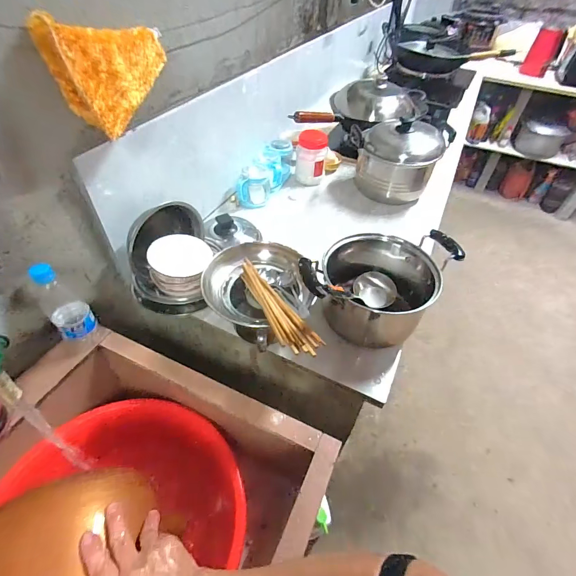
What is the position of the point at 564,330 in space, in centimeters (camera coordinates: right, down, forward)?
(149.1, 23.1, 183.8)

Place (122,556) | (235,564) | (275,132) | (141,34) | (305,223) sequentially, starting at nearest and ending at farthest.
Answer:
(122,556) < (235,564) < (141,34) < (305,223) < (275,132)

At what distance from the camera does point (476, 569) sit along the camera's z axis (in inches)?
43.48

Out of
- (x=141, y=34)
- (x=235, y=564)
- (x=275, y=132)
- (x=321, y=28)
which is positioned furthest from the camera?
(x=321, y=28)

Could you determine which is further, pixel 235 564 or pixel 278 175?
pixel 278 175

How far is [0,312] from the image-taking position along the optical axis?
1.689 feet

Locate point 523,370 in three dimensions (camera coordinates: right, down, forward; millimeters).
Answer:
(1028, 358, 1488)

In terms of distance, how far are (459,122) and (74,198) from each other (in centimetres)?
171.8

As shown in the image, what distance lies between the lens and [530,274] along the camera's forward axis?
6.959 ft

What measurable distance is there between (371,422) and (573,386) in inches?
35.90

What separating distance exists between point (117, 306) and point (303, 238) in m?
0.502

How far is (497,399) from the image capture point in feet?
4.716

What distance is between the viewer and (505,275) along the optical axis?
2190 millimetres

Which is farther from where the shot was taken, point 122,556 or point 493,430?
point 493,430

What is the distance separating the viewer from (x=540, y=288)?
6.643 feet

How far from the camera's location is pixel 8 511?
0.396 m

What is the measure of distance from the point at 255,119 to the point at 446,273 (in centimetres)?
178.9

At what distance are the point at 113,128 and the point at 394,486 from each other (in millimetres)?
1420

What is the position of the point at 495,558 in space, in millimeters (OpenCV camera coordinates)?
(683, 889, 1123)

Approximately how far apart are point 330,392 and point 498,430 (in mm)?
1076

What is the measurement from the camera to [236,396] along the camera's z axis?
2.019ft

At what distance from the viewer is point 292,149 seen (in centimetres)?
112.6

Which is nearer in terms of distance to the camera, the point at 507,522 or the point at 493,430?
the point at 507,522
